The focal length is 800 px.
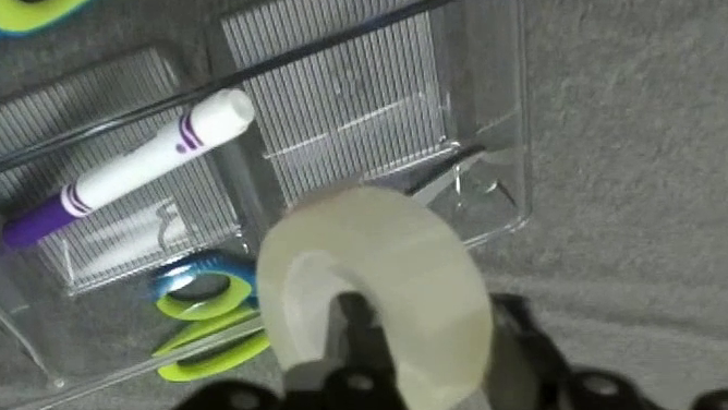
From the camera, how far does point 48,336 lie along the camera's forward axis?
15.66 inches

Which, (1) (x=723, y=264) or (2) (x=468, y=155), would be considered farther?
(1) (x=723, y=264)

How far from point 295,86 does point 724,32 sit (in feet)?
0.71

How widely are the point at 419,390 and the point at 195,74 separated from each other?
20.2 centimetres

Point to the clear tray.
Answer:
(351, 101)

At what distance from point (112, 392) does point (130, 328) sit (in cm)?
5.8

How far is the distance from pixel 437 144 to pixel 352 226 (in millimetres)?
219

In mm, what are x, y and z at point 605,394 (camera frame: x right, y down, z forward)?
(38, 30, 127)

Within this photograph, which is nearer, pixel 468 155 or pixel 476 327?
pixel 476 327

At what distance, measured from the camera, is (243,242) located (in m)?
0.40

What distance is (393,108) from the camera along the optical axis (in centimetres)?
37.1

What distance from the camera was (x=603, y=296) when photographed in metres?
0.55

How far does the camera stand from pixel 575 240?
495mm

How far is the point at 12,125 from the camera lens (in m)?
0.31

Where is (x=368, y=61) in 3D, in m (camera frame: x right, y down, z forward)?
(0.001, -0.061, 0.350)

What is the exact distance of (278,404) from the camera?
121 mm

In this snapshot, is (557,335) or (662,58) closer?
(662,58)

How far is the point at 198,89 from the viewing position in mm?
273
